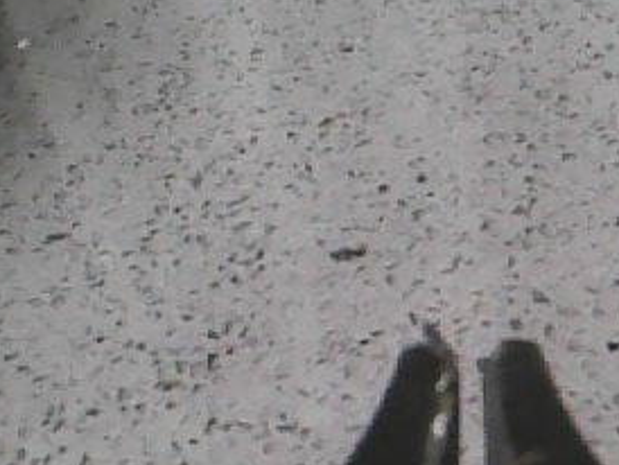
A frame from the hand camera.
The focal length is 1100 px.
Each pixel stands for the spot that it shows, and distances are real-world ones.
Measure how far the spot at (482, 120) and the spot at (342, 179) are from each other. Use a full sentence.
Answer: As the crow flies, the spot at (482, 120) to the spot at (342, 179) is 3 cm.
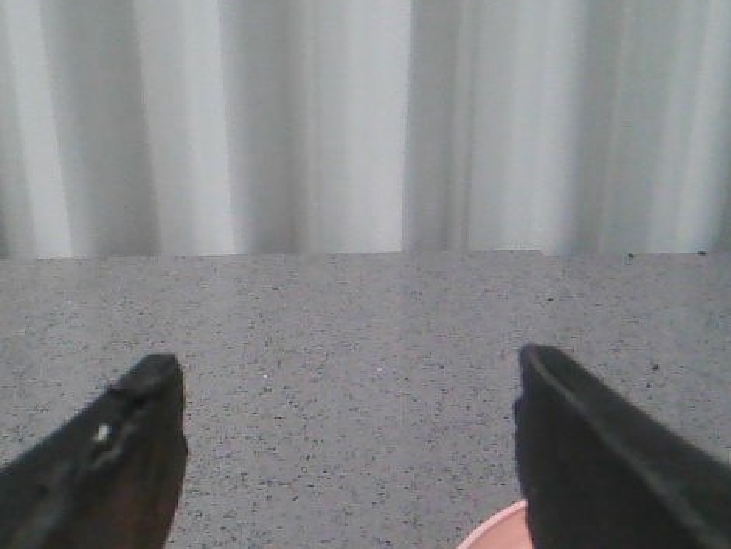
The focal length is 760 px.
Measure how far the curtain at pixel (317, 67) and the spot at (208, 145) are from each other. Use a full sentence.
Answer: As the crow flies, the curtain at pixel (317, 67) to the spot at (208, 145) is 12 cm.
